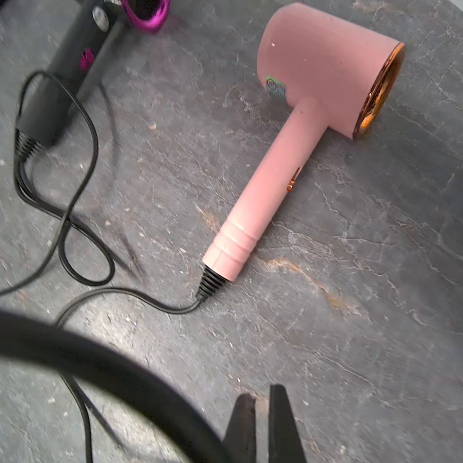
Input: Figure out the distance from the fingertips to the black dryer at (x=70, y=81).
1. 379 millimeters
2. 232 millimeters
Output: 1.
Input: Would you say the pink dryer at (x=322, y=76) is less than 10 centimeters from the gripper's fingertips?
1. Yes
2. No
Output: 2.
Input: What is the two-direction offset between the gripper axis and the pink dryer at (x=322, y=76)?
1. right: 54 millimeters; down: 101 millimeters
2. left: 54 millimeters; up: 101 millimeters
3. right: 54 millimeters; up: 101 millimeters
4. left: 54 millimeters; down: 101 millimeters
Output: 3.
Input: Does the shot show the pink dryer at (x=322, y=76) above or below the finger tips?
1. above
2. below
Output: 1.
